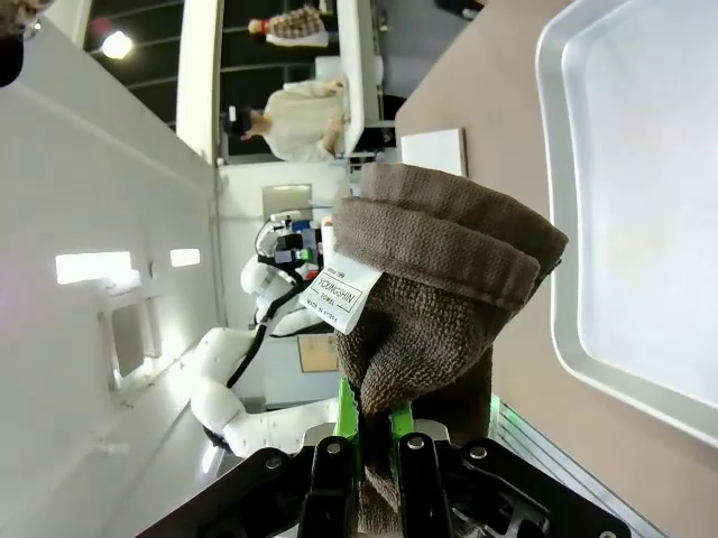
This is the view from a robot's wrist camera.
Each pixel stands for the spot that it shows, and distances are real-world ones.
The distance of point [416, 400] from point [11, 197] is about 2.35 metres.
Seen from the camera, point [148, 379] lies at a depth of 3.09 metres.
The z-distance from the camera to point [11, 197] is 1.54 metres.
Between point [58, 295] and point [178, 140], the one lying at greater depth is point [178, 140].
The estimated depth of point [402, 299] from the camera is 0.12 metres.
